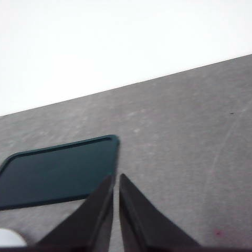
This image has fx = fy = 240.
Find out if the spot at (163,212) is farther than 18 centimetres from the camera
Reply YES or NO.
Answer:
YES.
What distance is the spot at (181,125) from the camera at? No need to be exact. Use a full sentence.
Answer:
The range from the camera to the spot at (181,125) is 48 centimetres.
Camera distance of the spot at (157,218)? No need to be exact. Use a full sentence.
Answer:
The distance between the lens and the spot at (157,218) is 8 centimetres.
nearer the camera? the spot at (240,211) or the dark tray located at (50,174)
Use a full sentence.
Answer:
In the comparison between the spot at (240,211) and the dark tray located at (50,174), the closer to the camera is the spot at (240,211).
